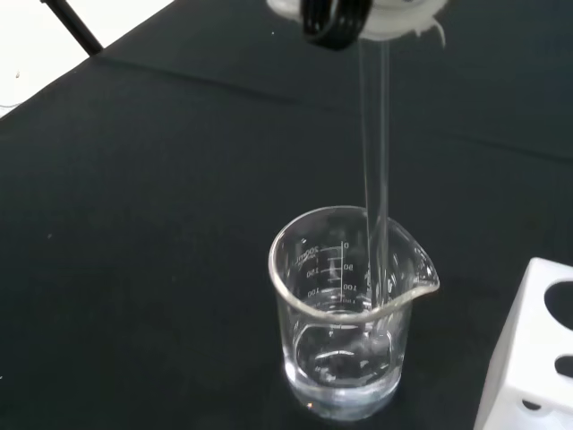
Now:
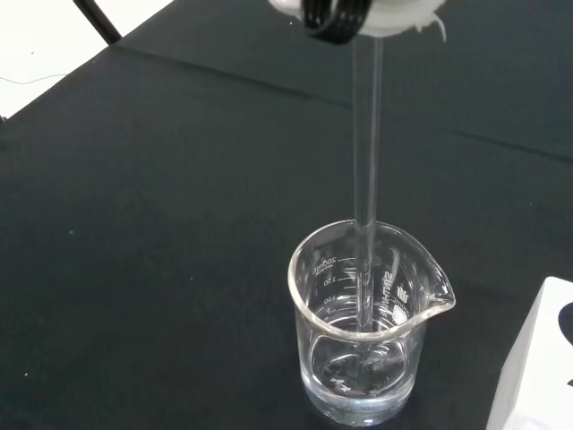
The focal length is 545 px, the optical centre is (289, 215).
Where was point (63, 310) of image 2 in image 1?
[40, 314]
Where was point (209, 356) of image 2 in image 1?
[192, 355]
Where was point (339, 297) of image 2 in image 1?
[323, 290]
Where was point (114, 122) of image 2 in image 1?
[95, 129]
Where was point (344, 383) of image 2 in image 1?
[328, 372]
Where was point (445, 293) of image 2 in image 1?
[429, 275]
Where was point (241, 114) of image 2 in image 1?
[223, 119]
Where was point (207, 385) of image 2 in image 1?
[189, 385]
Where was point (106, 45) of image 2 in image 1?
[87, 56]
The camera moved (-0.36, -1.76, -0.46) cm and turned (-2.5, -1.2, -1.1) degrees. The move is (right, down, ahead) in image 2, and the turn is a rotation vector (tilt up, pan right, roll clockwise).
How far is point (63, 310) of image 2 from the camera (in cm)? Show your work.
In image 1: (40, 314)
Lens distortion: small
Corrected for the turn = (40, 314) rotated by (2.5, 1.2, 1.1) degrees = (54, 284)
Disparity in y = 284 − 310 = -26 px
Pixels from centre = 284 − 215 = 69 px
Depth = (focal length × move down − pixels from centre × move ahead) ÷ disparity = (545 × (-1.76) − 69 × (-0.46)) ÷ (-26) = (-959.2 − (-31.74)) ÷ (-26) = -927.46 ÷ (-26) = 35.7 cm
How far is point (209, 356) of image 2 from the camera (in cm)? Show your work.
In image 1: (192, 355)
Lens distortion: small
Corrected for the turn = (192, 355) rotated by (2.5, 1.2, 1.1) degrees = (202, 328)
Disparity in y = 328 − 356 = -28 px
Pixels from centre = 328 − 215 = 113 px
Depth = (focal length × move down − pixels from centre × move ahead) ÷ disparity = (545 × (-1.76) − 113 × (-0.46)) ÷ (-28) = (-959.2 − (-51.98)) ÷ (-28) = -907.22 ÷ (-28) = 32.4 cm
